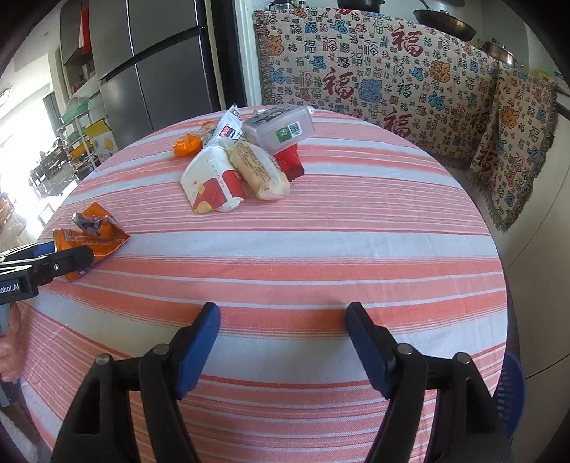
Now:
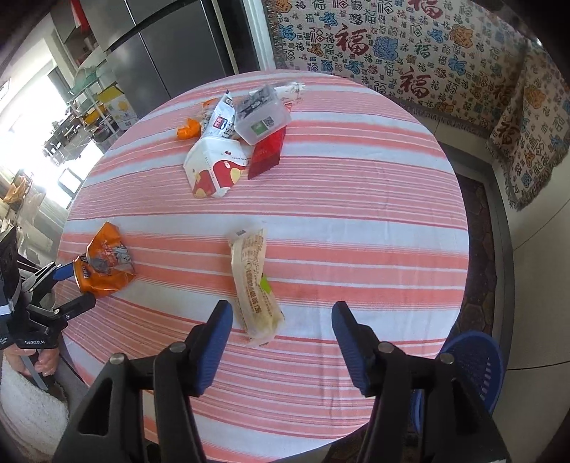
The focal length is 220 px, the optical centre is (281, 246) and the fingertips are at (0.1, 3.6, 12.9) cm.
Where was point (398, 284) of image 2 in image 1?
[456, 294]
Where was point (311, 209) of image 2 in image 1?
[345, 223]
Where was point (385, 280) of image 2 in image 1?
[445, 292]
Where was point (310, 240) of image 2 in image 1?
[353, 257]
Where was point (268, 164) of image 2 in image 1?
[287, 177]
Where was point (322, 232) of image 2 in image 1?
[365, 247]
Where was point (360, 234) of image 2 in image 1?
[406, 248]
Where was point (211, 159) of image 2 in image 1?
[219, 167]
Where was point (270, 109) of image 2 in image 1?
[296, 115]
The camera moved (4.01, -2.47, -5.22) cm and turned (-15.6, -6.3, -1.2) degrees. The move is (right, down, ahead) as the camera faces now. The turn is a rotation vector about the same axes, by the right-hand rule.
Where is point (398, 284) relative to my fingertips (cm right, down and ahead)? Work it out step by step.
In image 1: (456, 294)
Lens distortion: too large to triangulate
Depth by eye ≈ 15.9 cm
Right of the camera ≈ 9.5 cm
Down from the camera ≈ 3.1 cm
Offset = (right, down, depth) − fingertips = (9.5, 3.1, 15.9) − (0.1, 3.6, 12.9) = (9.4, -0.5, 3.0) cm
Between the fingers? no
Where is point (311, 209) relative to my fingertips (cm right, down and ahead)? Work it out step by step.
In image 1: (345, 223)
Lens distortion: small
With the camera's turn undone = (345, 223) rotated by (15.6, 6.3, 1.2) degrees = (379, 158)
Parallax in x = 379 − 311 = 68 px
Pixels from centre = 379 − 281 = 98 px
Depth = (focal length × move right − pixels from centre × move ahead) ÷ parallax = (220 × 4.01 − 98 × (-5.22)) ÷ 68 = (882.2 − (-511.56)) ÷ 68 = 1393.76 ÷ 68 = 20.5 cm
Right of the camera = (x − centre x) × depth ÷ focal length = (311 − 281) × 20.5 ÷ 220 = 2.8 cm
Down from the camera = (y − centre y) × depth ÷ focal length = (209 − 246) × 20.5 ÷ 220 = -3.4 cm
Offset = (right, down, depth) − fingertips = (2.8, -3.4, 20.5) − (0.1, 3.6, 12.9) = (2.7, -7.0, 7.6) cm
Between the fingers? no
